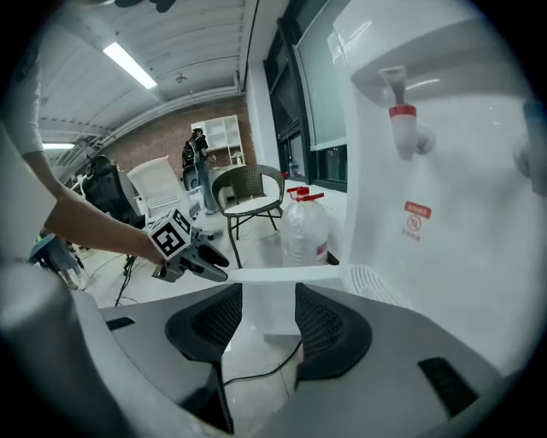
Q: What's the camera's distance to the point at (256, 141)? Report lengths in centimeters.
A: I'd say 231.3cm.
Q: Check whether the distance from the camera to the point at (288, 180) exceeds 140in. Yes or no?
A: no
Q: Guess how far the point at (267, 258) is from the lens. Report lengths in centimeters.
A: 97.7cm, roughly.
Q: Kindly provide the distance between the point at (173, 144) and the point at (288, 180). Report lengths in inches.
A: About 112.9in apart.
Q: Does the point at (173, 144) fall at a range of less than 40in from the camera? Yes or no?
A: no
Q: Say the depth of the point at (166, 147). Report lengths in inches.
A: Estimated at 91.3in.
